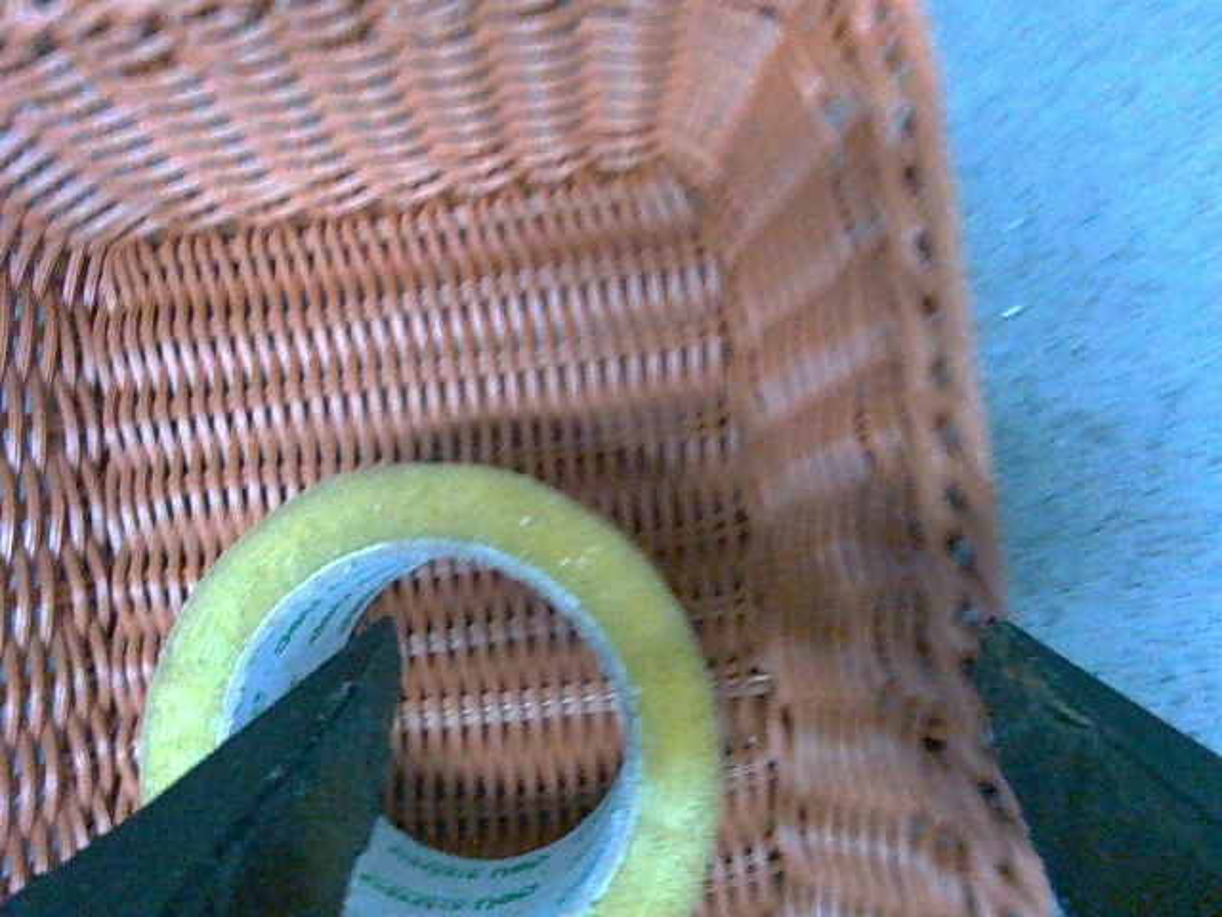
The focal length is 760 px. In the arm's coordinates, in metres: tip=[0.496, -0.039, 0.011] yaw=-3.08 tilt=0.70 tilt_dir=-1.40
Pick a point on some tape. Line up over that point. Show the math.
Tape: at (281, 600)
Going straight down, the gripper lands at: (672, 627)
Gap right in the image ≈ -0.071 m
Gap up in the image ≈ 0.003 m
Image right, in the arm's axes = (cos(yaw), sin(yaw)) = (cos(-3.08), sin(-3.08)) = (-0.998, -0.062)
Image up, in the arm's axes = (-sin(yaw), cos(yaw)) = (0.062, -0.998)
Move = gap right * image right + gap up * image up = -0.071 * (-0.998, -0.062) + 0.003 * (0.062, -0.998) = (0.071, 0.001) m
New position = tip + move = (0.496, -0.039) + (0.071, 0.001) = (0.567, -0.038) m
Distance to move = sqrt(0.071^2 + 0.001^2) = 0.071 m
Lined up before moving (within 0.02 m)? 0.071 >= 0.02, so no
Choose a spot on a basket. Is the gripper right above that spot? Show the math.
Basket: at (617, 249)
Going straight down, the gripper lands at: (672, 627)
Gap right in the image ≈ -0.014 m
Gap up in the image ≈ 0.093 m
Image right, in the arm's axes = (cos(yaw), sin(yaw)) = (cos(-3.08), sin(-3.08)) = (-0.998, -0.062)
Image up, in the arm's axes = (-sin(yaw), cos(yaw)) = (0.062, -0.998)
Move = gap right * image right + gap up * image up = -0.014 * (-0.998, -0.062) + 0.093 * (0.062, -0.998) = (0.020, -0.092) m
New position = tip + move = (0.496, -0.039) + (0.020, -0.092) = (0.516, -0.131) m
Distance to move = sqrt(0.020^2 + (-0.092)^2) = 0.094 m
Lined up (within 0.02 m)? 0.094 >= 0.02, so no
